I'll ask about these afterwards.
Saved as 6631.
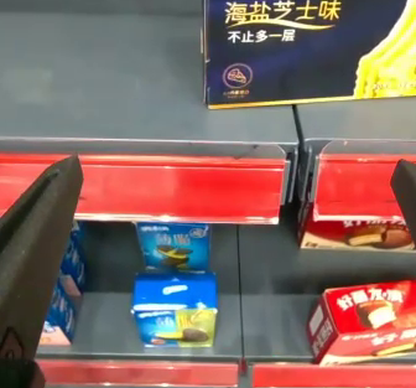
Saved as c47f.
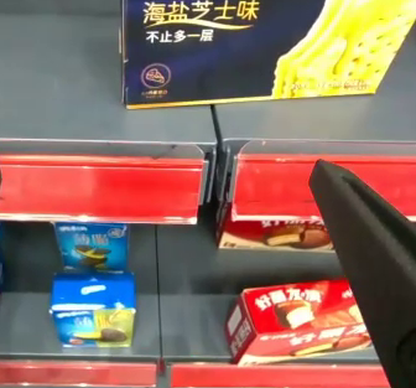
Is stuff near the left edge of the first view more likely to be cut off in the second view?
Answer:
yes
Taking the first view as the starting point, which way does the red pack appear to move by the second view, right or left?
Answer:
left
